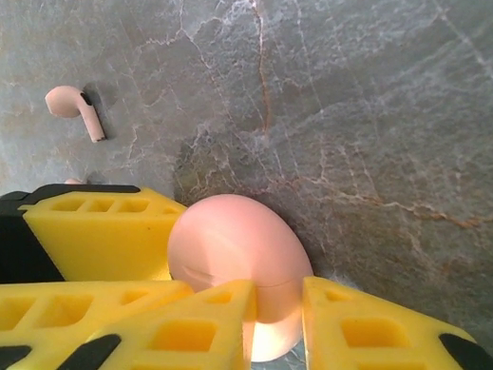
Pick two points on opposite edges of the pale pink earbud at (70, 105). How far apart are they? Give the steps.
True size: about 2.7 cm
Endpoints: (50, 91), (100, 125)
Size in pixels = sqrt((100 - 50)^2 + (125 - 91)^2) = 60 px
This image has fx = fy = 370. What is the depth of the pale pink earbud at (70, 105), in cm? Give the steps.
Depth = focal length * true size / size in pixels = 370 * 2.7 / 60 = 16.7 cm
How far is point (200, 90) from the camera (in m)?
0.116
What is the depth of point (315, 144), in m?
0.091
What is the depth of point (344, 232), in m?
0.093
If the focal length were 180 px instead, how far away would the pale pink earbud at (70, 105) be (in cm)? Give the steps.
Depth = focal length * true size / size in pixels = 180 * 2.7 / 60 = 8.1 cm
